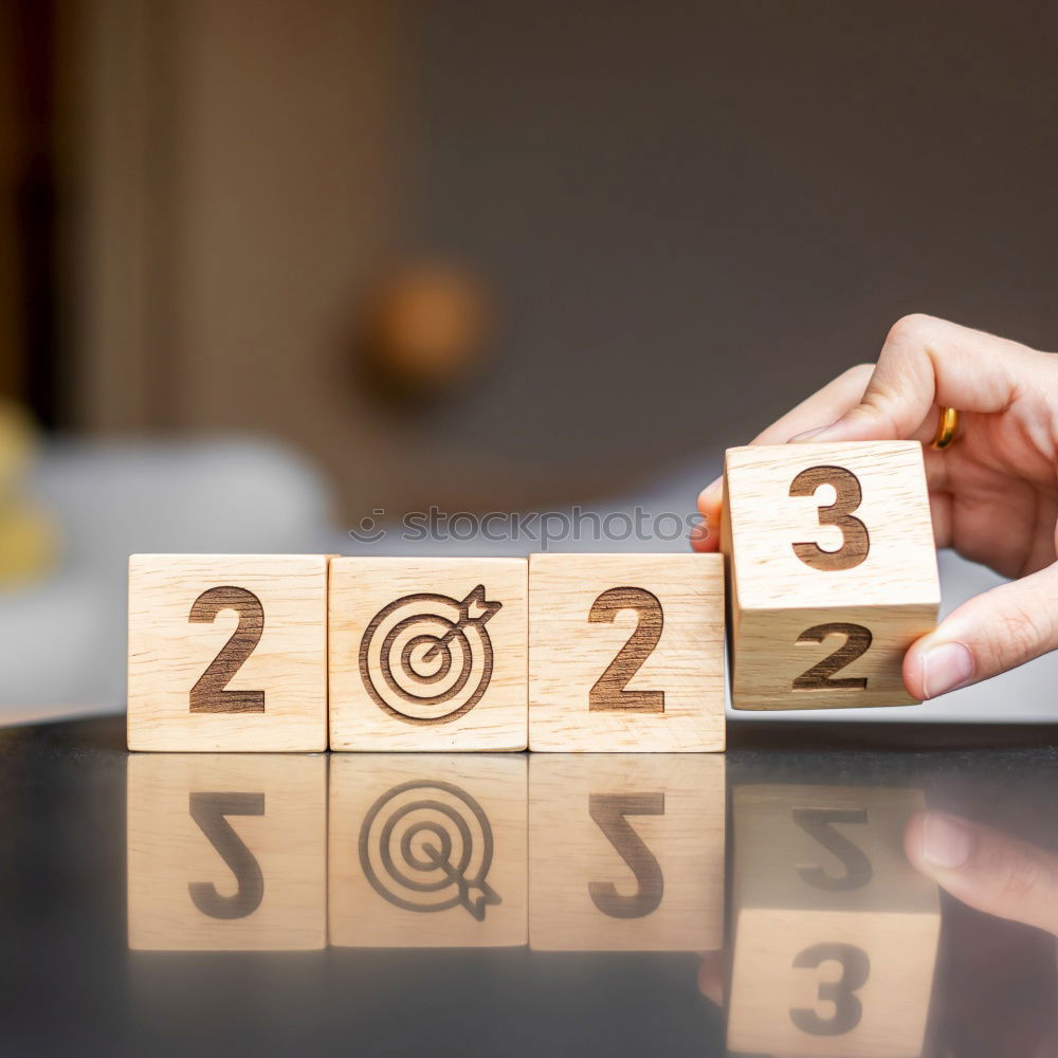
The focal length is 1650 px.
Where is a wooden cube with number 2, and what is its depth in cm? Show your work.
Position in the image: (826, 572)
Endpoints: (814, 708), (837, 445)
Size in pixels = sqrt((837 - 814)^2 + (708 - 445)^2) = 264 px
Real size: about 5.2 cm
Depth = focal length * real size / size in pixels = 1650 * 5.2 / 264 = 32.5 cm
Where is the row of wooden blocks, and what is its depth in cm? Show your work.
Position in the image: (547, 626)
Endpoints: (128, 683), (934, 576)
Size in pixels = sqrt((934 - 128)^2 + (683 - 576)^2) = 813 px
Real size: about 16.3 cm
Depth = focal length * real size / size in pixels = 1650 * 16.3 / 813 = 33.1 cm
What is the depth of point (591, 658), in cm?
33.1
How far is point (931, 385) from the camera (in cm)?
37.1
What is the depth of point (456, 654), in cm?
33.2
